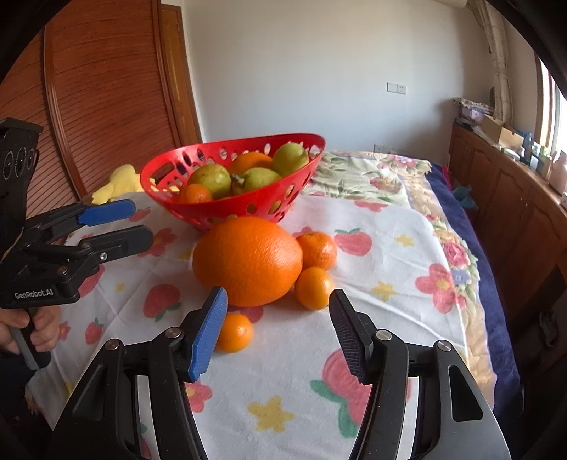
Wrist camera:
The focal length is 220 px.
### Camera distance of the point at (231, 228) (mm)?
About 172 millimetres.

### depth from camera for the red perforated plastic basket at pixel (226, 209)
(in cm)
About 19.3 centimetres.

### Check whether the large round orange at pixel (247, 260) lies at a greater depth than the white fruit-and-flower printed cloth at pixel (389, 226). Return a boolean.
False

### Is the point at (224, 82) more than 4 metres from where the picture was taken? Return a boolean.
False

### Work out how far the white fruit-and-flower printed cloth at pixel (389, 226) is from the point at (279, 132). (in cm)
About 190.4 centimetres.

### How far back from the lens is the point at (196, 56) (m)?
About 1.515 metres.

